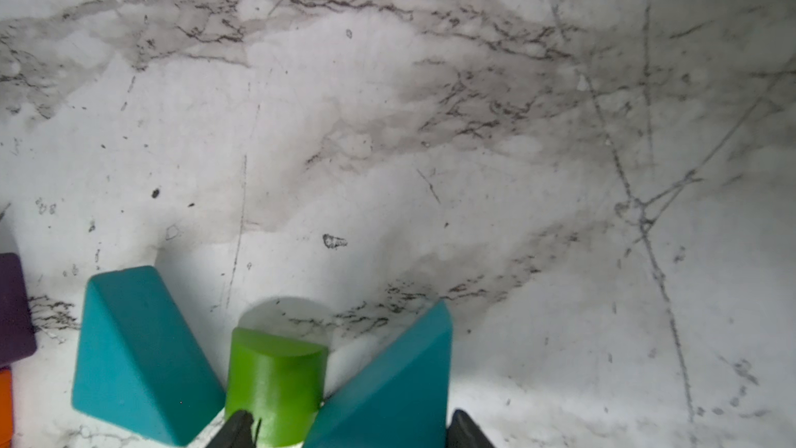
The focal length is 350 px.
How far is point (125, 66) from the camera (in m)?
0.136
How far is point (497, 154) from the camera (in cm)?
11.5
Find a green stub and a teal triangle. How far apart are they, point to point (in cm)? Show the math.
Green stub: at (276, 379), depth ≈ 11.3 cm
Teal triangle: at (148, 385), depth ≈ 10.7 cm
Offset across the image ≈ 3.8 cm
Depth offset = 11.3 − 10.7 = 0.6 cm
Total distance = √(offset across the image² + depth offset²) = √(3.8² + 0.6²) = 3.8 cm
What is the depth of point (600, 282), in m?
0.112
